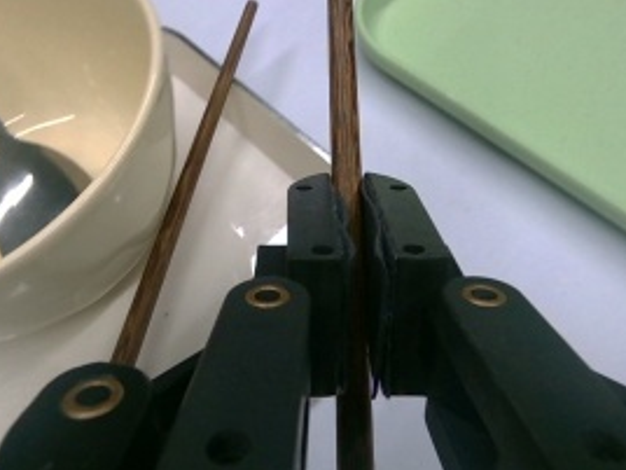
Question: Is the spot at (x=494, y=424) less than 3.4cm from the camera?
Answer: no

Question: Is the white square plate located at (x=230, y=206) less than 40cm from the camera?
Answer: yes

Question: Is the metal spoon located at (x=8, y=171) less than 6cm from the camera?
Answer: no

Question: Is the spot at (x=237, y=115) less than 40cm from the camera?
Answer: yes

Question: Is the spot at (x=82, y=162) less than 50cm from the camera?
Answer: yes

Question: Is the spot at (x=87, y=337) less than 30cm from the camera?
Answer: yes

